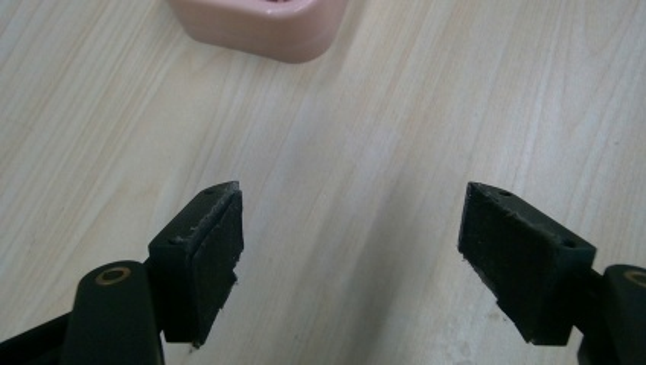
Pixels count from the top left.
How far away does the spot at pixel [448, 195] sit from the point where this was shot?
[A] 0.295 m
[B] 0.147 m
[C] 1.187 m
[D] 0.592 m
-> B
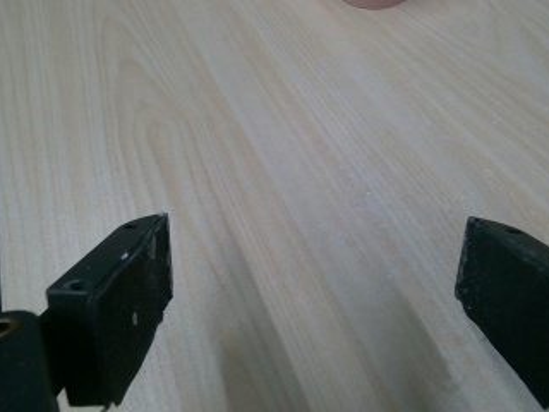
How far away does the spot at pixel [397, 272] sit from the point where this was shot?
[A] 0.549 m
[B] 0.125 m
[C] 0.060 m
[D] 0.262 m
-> B
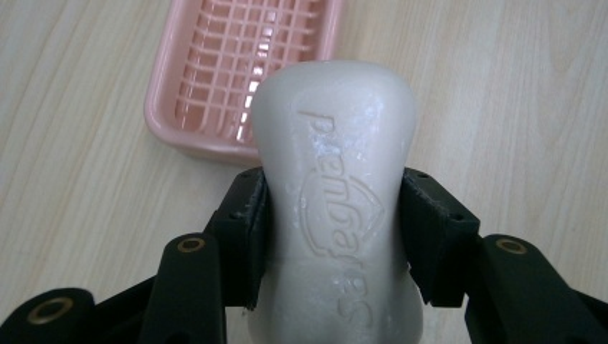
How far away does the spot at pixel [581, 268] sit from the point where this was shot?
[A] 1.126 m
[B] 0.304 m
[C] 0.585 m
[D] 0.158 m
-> D
